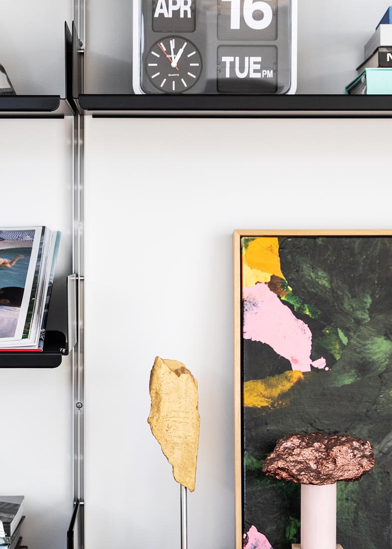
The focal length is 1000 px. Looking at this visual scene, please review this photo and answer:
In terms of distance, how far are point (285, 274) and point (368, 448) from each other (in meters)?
0.32

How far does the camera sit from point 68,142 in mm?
1667

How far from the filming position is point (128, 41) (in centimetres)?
168

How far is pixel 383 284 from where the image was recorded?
1.66 m

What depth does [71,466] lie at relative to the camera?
5.45 feet

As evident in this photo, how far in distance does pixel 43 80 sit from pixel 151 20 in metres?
0.25

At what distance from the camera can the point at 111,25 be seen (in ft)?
5.50

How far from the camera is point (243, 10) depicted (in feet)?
5.02

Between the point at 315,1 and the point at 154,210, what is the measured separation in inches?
17.3

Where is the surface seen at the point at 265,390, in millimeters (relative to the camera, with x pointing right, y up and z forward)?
(113, -189, 1630)

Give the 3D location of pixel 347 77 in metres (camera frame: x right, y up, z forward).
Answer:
(0.25, 0.33, 1.70)

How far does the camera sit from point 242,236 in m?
1.65

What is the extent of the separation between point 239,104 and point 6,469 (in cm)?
72

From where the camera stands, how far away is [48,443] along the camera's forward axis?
1.66m

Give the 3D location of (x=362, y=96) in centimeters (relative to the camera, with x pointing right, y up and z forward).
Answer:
(24, 25, 145)

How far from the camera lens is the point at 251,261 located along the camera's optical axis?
165cm

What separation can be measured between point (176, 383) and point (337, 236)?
1.30ft

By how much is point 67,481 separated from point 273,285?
475 millimetres
